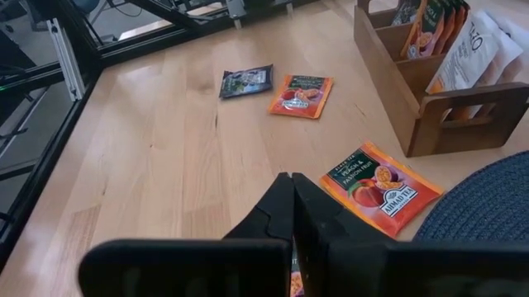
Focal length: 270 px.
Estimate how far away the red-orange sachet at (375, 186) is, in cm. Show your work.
Real size ≈ 7.4 cm
Endpoints: (339, 163), (417, 214)
Apparent size = √((417 − 339)² + (214 − 163)²) = 93 px
Depth = focal length × real size ÷ apparent size = 270 × 7.4 ÷ 93 = 21.5 cm
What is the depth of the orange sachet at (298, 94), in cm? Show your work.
Real size ≈ 6.2 cm
Endpoints: (278, 92), (326, 98)
Apparent size = √((326 − 278)² + (98 − 92)²) = 48 px
Depth = focal length × real size ÷ apparent size = 270 × 6.2 ÷ 48 = 34.9 cm
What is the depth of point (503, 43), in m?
0.187
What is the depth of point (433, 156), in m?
0.235
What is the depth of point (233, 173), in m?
0.275
